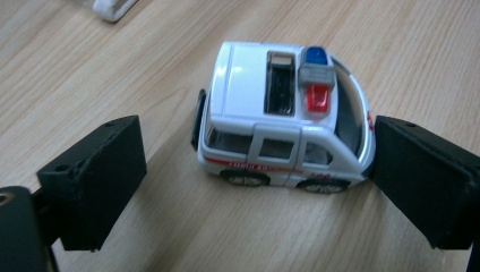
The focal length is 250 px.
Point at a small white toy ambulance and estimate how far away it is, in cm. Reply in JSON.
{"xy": [282, 134], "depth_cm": 7.6}
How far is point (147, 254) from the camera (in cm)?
8.7
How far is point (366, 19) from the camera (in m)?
0.132
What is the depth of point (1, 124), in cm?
10.5
